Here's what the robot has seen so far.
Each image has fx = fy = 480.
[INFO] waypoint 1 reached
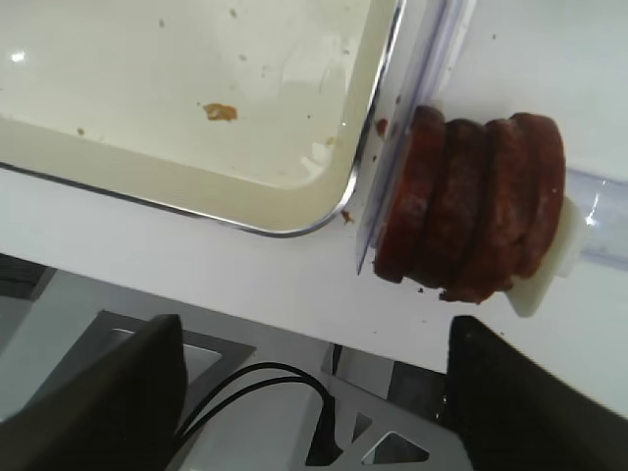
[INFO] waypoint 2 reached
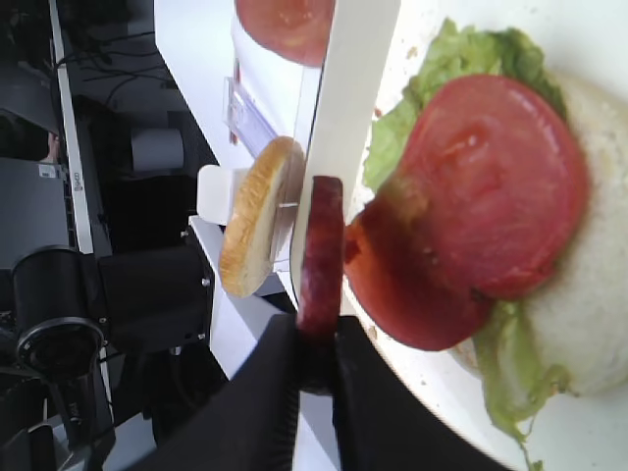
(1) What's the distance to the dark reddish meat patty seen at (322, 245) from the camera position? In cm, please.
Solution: Approximately 10.5cm.
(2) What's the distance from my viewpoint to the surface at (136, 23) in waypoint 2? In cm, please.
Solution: Approximately 248.3cm.
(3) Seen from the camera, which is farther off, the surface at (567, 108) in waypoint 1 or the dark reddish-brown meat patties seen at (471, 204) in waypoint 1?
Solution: The surface at (567, 108) in waypoint 1.
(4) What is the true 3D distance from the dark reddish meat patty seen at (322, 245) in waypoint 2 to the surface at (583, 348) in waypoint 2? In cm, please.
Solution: Approximately 7.1cm.
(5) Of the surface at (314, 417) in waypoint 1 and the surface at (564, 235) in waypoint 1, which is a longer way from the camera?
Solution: The surface at (314, 417) in waypoint 1.
